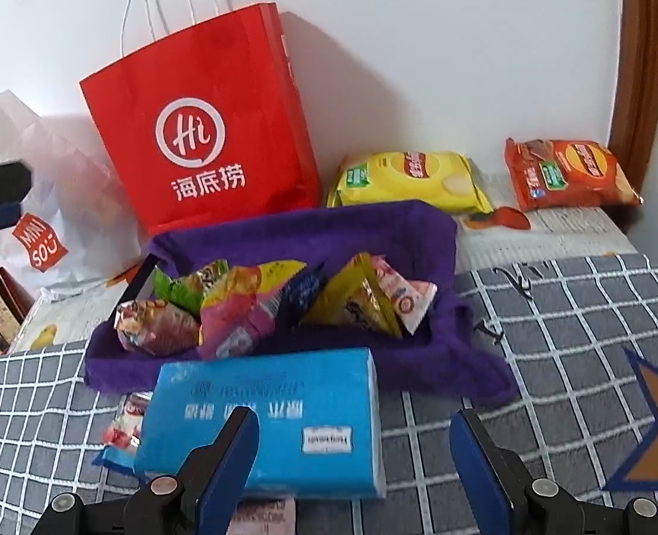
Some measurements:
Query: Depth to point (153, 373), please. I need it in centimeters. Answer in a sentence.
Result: The depth of point (153, 373) is 27.2 cm.
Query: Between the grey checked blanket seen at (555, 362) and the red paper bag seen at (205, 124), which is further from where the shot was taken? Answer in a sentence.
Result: Between the grey checked blanket seen at (555, 362) and the red paper bag seen at (205, 124), the one that lies farther from the camera is the red paper bag.
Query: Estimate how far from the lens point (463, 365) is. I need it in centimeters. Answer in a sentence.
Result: The depth at point (463, 365) is 22.8 cm.
